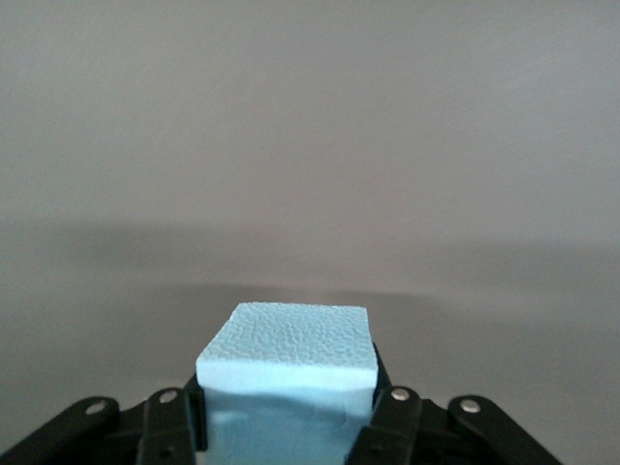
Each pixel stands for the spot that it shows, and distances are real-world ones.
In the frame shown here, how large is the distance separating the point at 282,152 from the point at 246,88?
46 mm

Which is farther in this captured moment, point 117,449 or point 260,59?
point 260,59

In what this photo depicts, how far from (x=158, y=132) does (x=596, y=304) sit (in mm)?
323

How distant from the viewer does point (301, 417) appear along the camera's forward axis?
12.3 cm

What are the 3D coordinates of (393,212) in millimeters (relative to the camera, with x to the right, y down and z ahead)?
(55, -14, 252)

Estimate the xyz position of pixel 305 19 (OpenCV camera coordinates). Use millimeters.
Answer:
(-4, -132, 229)

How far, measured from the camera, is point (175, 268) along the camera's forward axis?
0.872ft

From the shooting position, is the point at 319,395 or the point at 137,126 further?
the point at 137,126

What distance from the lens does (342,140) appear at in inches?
9.59

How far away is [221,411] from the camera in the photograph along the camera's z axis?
12.3cm

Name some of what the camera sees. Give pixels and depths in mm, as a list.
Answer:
- light blue block (286, 373): 120 mm

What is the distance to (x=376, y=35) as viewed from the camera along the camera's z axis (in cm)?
22.9

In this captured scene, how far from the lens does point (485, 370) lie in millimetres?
275

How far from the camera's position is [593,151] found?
9.44 inches

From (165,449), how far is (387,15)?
0.245 meters

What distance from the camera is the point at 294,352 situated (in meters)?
0.127

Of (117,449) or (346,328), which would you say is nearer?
(117,449)

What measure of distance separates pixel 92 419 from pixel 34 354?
0.790 ft
